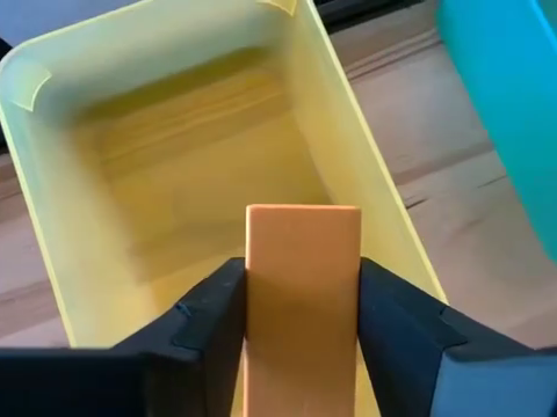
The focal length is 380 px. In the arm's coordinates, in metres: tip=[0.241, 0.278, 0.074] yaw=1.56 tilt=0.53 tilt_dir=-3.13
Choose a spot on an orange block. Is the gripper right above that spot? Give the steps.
Orange block: at (302, 266)
Going straight down, the gripper lands at: (301, 277)
Gap right in the image ~ -0.001 m
Gap up in the image ~ 0.002 m
Image right, in the arm's axes = (cos(yaw), sin(yaw)) = (cos(1.56), sin(1.56)) = (0.011, 1.000)
Image up, in the arm's axes = (-sin(yaw), cos(yaw)) = (-1.000, 0.011)
Move = gap right * image right + gap up * image up = -0.001 * (0.011, 1.000) + 0.002 * (-1.000, 0.011) = (-0.002, -0.001) m
New position = tip + move = (0.241, 0.278) + (-0.002, -0.001) = (0.239, 0.277) m
Length of the move = sqrt((-0.002)**2 + (-0.001)**2) = 0.002 m
Lined up (within 0.02 m)? 0.002 < 0.02, so yes
